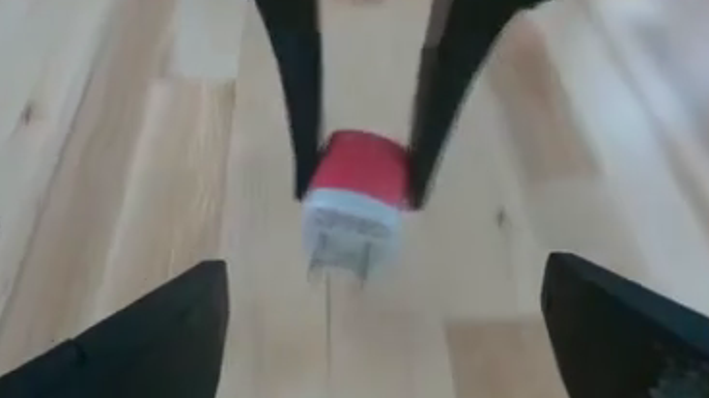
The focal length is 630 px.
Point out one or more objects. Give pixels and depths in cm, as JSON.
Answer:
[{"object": "red plug", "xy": [356, 184], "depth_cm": 17.8}]

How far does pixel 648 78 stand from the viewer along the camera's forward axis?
1.152ft

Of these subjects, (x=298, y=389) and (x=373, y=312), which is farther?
(x=373, y=312)

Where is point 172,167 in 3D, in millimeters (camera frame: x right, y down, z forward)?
(-84, -15, 285)

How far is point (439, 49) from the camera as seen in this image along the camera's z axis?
0.559 ft

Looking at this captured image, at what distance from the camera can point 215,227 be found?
0.864ft

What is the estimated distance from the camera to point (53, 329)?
0.746 ft

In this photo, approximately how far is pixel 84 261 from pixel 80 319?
0.027 metres

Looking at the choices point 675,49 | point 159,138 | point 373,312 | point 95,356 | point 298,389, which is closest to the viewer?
point 95,356

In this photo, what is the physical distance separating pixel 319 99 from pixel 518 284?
12.0cm

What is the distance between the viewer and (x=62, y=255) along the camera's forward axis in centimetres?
24.9

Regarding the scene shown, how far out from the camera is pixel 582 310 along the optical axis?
9.5cm

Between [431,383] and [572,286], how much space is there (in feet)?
0.442

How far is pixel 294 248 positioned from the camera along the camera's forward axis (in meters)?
0.259

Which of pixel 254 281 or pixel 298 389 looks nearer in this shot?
pixel 298 389

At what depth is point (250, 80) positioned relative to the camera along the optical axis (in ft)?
1.084

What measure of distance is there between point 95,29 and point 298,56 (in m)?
0.232

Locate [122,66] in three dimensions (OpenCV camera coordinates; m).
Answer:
(-0.126, -0.072, 0.334)
